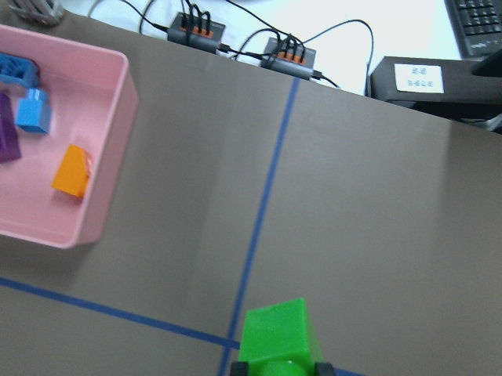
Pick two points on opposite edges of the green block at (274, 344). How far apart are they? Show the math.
Actual span: about 4.0 cm
Edges: (239, 353), (314, 335)
Span in pixels = sqrt((314 - 239)^2 + (353 - 335)^2) = 77 px
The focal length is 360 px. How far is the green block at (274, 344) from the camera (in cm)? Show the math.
Distance = focal length * actual span / span in pixels = 360 * 4.0 / 77 = 18.7 cm
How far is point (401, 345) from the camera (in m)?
0.537
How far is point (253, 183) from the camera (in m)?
0.544
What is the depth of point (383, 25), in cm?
73.4
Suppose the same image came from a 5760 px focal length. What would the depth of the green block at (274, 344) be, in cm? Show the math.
Distance = focal length * actual span / span in pixels = 5760 * 4.0 / 77 = 299.2 cm
